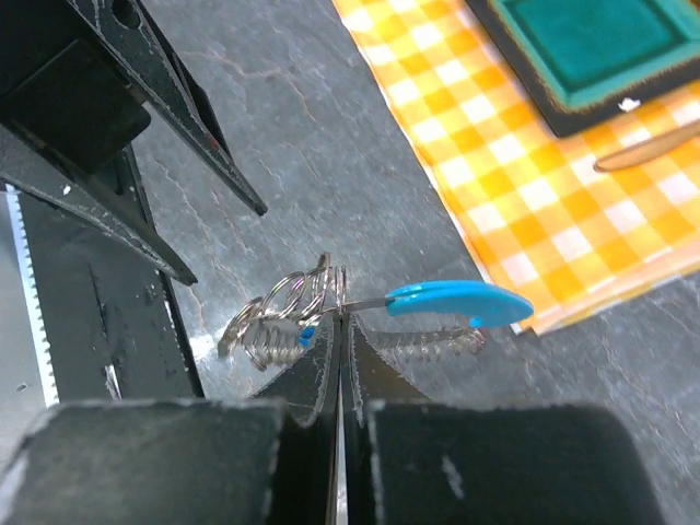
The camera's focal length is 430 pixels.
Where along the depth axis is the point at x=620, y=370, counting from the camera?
I'd say 32.7 cm.
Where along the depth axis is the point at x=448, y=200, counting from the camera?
I'd say 37.2 cm.
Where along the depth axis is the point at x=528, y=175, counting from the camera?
I'd say 37.4 cm.
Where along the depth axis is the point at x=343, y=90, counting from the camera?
I'd say 42.6 cm.
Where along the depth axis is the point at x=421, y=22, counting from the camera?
I'd say 43.3 cm.
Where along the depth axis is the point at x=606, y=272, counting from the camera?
I'd say 34.3 cm.
